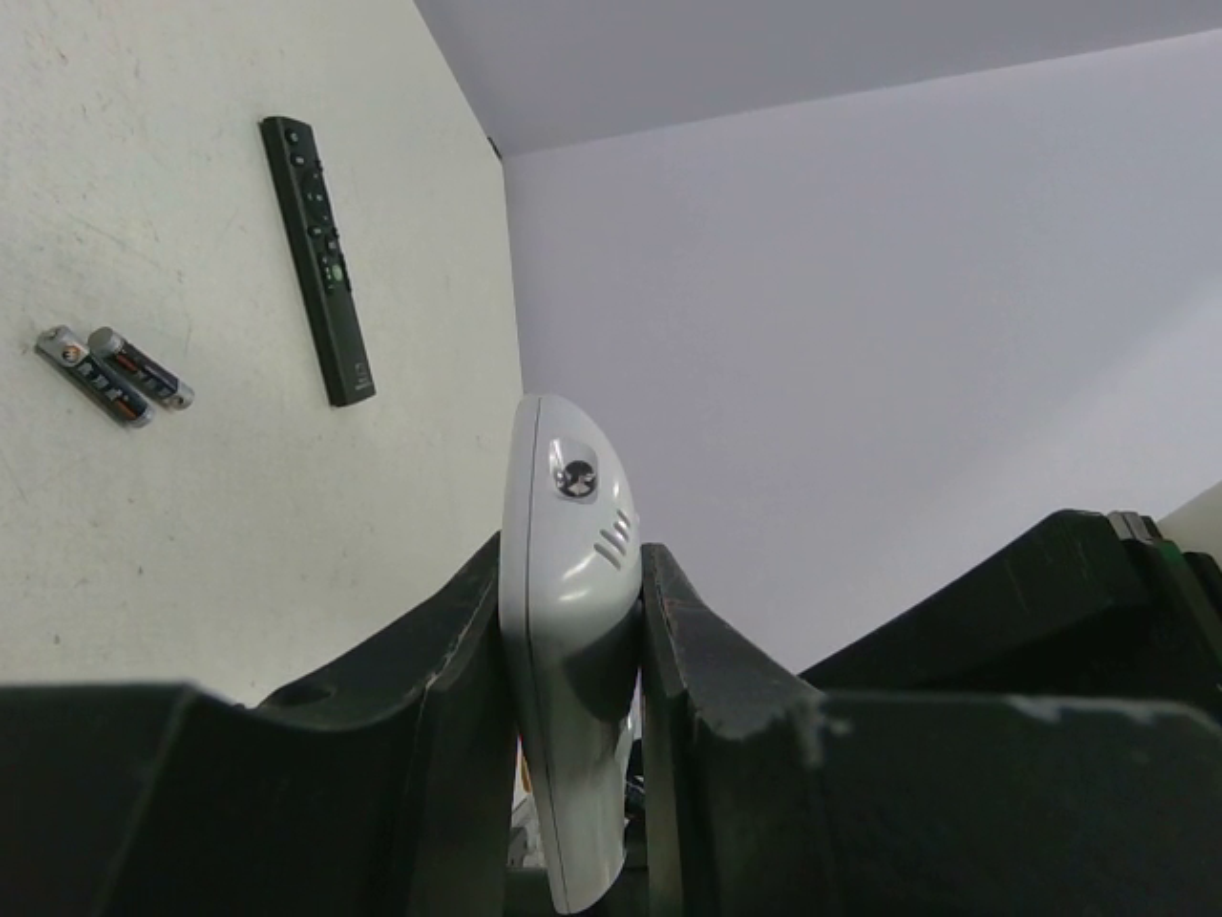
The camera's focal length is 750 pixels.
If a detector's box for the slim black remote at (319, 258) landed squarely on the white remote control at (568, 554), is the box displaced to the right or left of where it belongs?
right
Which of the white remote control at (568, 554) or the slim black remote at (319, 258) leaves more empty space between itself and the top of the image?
the white remote control
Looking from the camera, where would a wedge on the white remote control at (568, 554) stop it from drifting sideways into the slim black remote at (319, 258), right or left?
left
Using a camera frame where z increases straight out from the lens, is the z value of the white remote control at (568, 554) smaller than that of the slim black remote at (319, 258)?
yes
